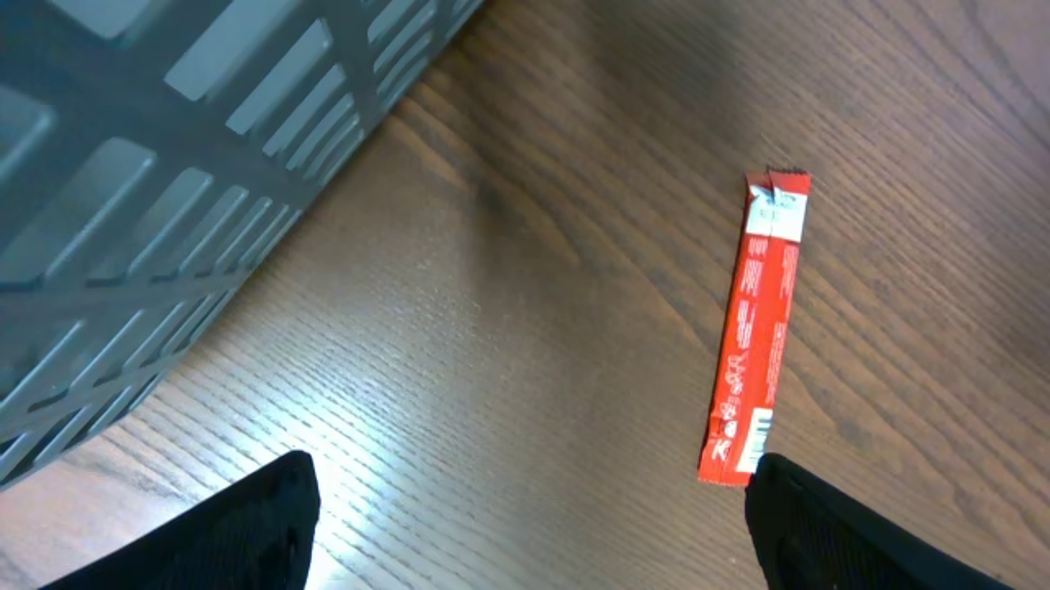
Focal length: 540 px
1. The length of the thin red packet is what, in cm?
Approximately 15.7 cm.
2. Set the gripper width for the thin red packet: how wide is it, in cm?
It measures about 2.9 cm.
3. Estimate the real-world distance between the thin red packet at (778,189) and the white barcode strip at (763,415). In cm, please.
Close to 11.2 cm.
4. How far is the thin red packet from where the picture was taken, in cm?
That's 26.3 cm.
